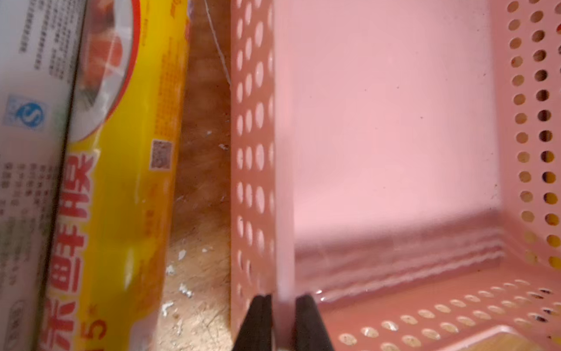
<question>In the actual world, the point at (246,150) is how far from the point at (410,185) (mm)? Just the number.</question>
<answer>134</answer>
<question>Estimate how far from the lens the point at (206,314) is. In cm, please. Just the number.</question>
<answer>15.6</answer>
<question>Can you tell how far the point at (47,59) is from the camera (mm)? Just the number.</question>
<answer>93</answer>
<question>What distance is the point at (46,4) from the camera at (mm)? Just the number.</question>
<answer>90</answer>
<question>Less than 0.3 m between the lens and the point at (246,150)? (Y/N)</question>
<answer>Y.</answer>
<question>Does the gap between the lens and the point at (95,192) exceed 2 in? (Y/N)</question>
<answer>Y.</answer>
